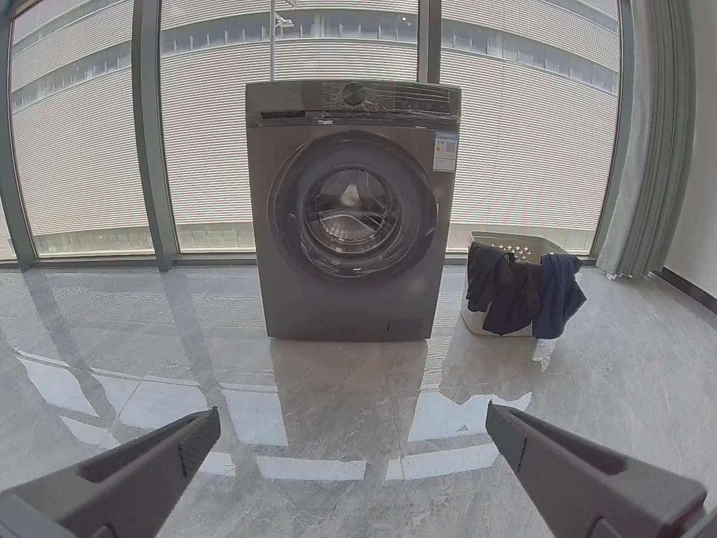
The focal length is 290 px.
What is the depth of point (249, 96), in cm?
67.6
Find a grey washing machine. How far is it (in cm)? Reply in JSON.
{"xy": [352, 162], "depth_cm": 74.4}
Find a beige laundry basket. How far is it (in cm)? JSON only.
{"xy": [528, 248], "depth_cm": 111.1}
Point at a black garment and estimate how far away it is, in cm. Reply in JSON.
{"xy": [517, 300], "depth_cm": 90.8}
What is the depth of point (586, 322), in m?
1.09
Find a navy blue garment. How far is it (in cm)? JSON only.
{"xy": [561, 294], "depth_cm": 85.2}
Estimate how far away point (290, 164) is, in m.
0.75
